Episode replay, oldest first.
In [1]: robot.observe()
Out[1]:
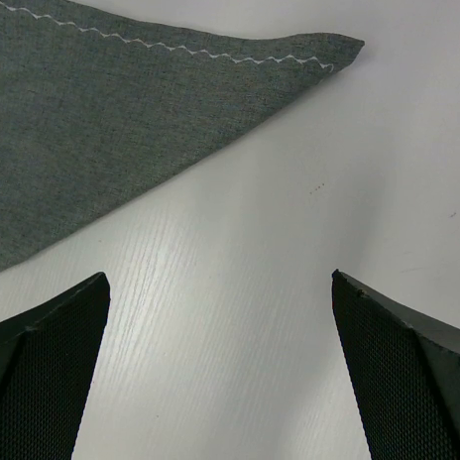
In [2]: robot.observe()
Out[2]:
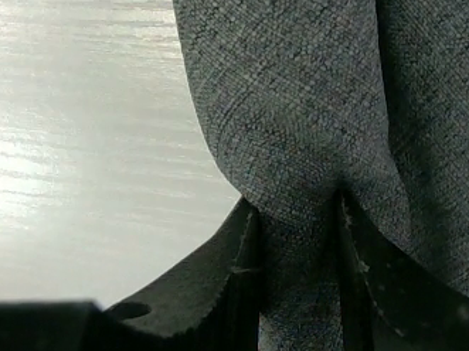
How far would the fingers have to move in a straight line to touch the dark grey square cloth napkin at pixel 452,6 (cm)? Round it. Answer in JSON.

{"estimate_cm": 7}

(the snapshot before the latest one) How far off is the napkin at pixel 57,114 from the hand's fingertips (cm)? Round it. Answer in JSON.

{"estimate_cm": 30}

